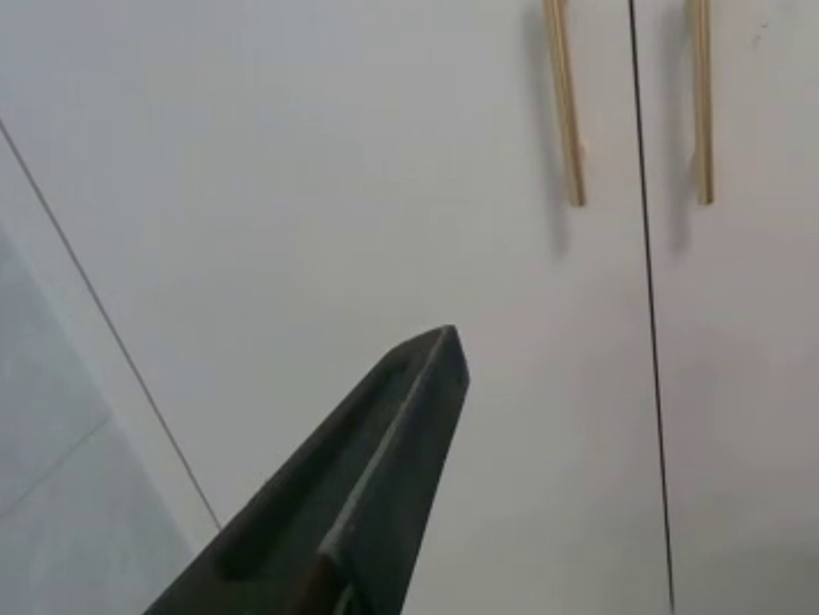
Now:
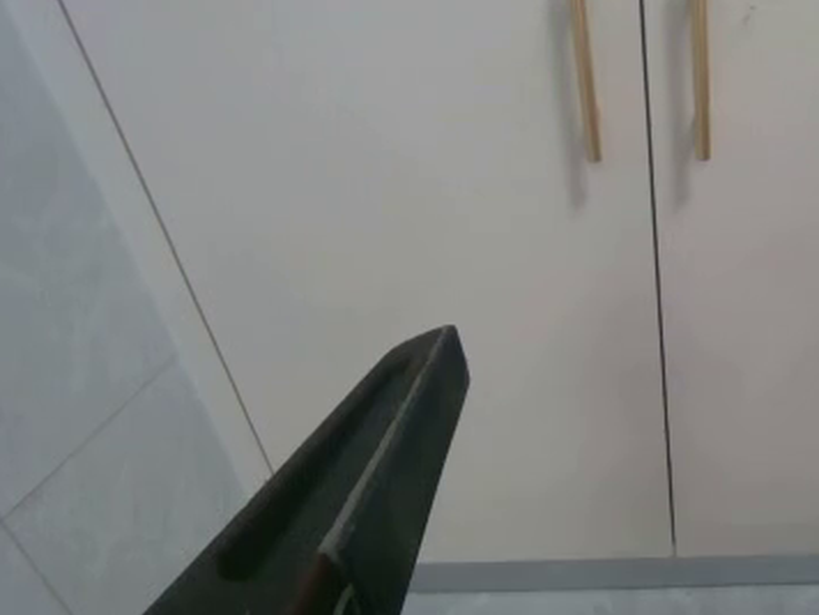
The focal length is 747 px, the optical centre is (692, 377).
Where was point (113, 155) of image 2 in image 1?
[21, 194]
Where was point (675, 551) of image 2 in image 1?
out of view
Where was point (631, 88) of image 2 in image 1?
[621, 119]
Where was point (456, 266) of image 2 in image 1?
[422, 317]
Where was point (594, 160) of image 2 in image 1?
[578, 203]
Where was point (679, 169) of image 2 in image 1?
[678, 212]
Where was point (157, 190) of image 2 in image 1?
[75, 233]
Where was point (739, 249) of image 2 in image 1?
[746, 299]
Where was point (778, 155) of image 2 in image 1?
[792, 194]
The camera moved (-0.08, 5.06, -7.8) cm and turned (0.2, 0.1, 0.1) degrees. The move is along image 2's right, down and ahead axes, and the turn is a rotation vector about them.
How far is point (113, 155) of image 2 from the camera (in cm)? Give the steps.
Match in image 1: (21, 194)
Lens distortion: too large to triangulate
Depth ≈ 55.5 cm
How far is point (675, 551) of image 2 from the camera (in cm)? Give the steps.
Match in image 1: out of view, so can't triangulate
Depth ≈ 82.8 cm
